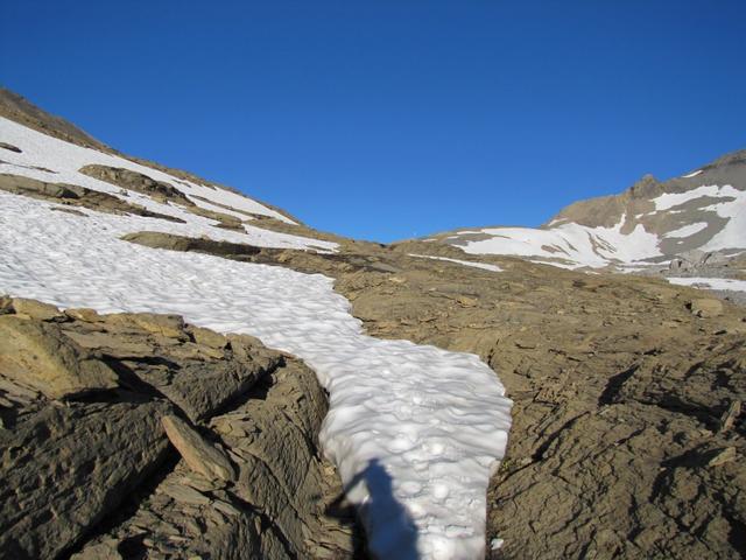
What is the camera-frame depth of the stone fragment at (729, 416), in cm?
469.1
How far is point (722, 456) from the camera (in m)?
4.05
